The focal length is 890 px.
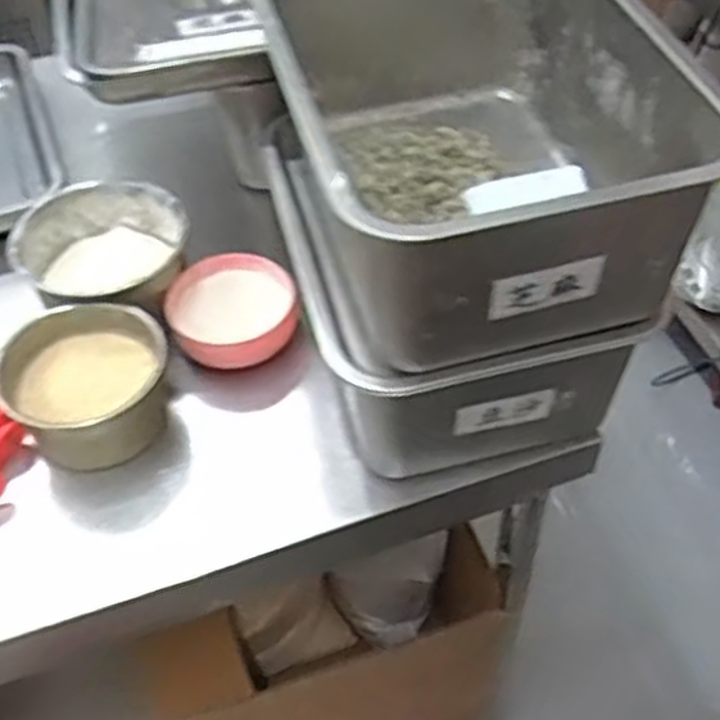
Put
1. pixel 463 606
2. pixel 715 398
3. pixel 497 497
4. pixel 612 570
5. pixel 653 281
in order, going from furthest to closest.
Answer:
pixel 715 398 → pixel 612 570 → pixel 463 606 → pixel 497 497 → pixel 653 281

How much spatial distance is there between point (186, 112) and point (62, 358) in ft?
1.320

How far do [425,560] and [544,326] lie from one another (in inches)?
22.02

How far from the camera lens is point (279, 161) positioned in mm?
762

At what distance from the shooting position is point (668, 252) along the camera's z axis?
0.573 m

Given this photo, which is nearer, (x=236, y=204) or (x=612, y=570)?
(x=236, y=204)

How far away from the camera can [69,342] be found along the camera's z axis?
2.549ft

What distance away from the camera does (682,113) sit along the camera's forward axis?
23.27 inches

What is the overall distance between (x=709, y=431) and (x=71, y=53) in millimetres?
1409

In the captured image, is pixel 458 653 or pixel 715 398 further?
pixel 715 398

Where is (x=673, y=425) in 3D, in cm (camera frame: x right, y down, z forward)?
(62.2, 13.0, 176.1)

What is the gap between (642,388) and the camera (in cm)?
176.3

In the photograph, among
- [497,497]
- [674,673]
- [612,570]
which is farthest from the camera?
[612,570]

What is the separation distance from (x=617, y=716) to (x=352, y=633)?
1.627 ft

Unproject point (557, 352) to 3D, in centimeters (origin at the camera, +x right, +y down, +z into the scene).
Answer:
(14.0, -0.5, 63.0)

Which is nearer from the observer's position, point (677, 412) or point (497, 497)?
point (497, 497)

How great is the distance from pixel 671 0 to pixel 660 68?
1.161 meters

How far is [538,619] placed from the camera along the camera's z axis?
1504 mm

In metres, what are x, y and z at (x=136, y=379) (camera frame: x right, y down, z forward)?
(-0.187, 0.016, 0.753)

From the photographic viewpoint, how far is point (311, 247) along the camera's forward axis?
2.255 ft

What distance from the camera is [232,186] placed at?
3.378 feet

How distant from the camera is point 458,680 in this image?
39.97 inches

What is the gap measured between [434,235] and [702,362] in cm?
141.5
